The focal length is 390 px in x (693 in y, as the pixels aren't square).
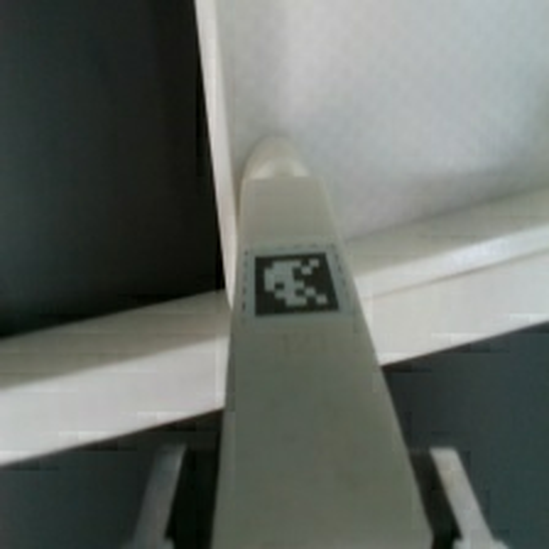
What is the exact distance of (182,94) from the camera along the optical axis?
174mm

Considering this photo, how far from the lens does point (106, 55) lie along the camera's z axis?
6.57 inches

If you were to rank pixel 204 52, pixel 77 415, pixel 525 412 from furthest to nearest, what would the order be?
pixel 525 412
pixel 77 415
pixel 204 52

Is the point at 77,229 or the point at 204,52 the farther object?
the point at 77,229

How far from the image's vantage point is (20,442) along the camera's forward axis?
0.549ft

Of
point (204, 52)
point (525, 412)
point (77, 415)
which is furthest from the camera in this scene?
point (525, 412)

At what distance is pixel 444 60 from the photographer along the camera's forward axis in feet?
0.596

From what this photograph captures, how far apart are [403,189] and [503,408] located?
0.356 feet

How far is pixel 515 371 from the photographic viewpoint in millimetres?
229

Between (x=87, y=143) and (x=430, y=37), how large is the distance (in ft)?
0.518

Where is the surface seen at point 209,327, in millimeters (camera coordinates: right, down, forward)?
(-32, 15, 177)

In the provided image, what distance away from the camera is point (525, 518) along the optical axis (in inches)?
10.12

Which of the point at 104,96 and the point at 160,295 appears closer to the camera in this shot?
the point at 104,96

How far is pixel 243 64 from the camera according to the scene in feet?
0.566

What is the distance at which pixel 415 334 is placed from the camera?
181 mm

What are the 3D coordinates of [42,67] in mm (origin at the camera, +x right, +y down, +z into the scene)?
(-100, -49, 165)

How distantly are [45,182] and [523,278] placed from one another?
0.726 feet

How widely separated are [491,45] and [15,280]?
0.764 feet

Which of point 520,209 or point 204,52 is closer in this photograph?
point 204,52

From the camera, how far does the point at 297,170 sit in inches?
6.62

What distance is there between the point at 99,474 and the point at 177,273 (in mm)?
81

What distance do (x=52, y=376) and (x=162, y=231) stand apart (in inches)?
2.29

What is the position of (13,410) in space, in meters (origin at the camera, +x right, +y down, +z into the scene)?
(-0.113, 0.034, 0.165)
